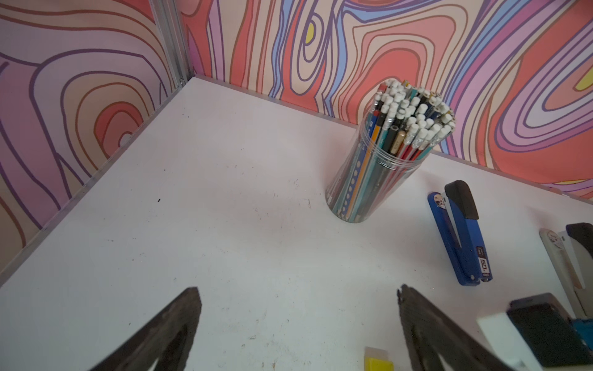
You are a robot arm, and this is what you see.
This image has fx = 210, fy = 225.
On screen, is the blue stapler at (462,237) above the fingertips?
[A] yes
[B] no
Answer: A
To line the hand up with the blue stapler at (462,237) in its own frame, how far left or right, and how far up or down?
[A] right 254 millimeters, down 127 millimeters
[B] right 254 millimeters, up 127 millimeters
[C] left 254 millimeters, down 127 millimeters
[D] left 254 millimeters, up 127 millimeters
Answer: A
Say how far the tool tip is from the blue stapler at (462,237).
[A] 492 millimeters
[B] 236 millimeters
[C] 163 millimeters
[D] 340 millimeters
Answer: D
